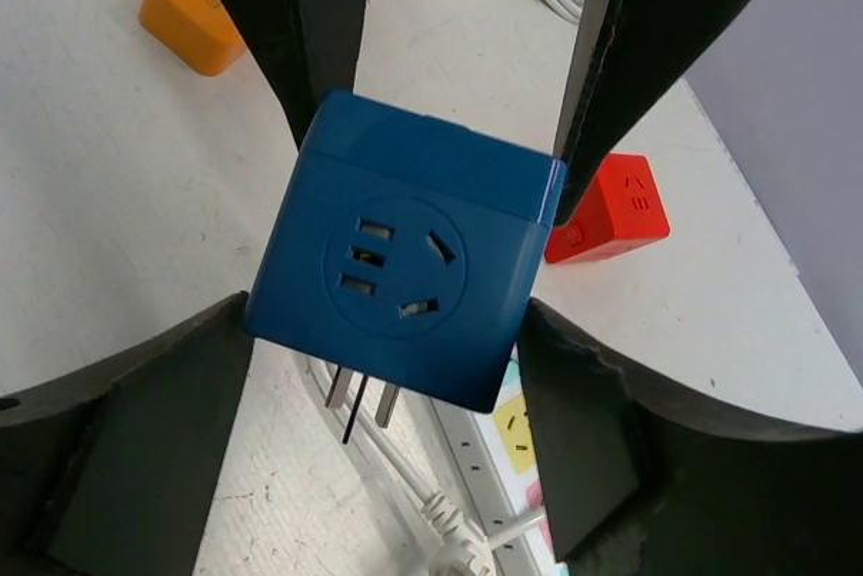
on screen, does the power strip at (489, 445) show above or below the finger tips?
Below
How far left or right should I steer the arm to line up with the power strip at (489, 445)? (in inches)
Right 1.9 in
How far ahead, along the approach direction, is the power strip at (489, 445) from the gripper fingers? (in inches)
0.7 in
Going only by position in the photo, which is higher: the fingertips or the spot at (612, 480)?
The fingertips
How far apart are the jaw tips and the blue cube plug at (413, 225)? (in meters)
0.037 m
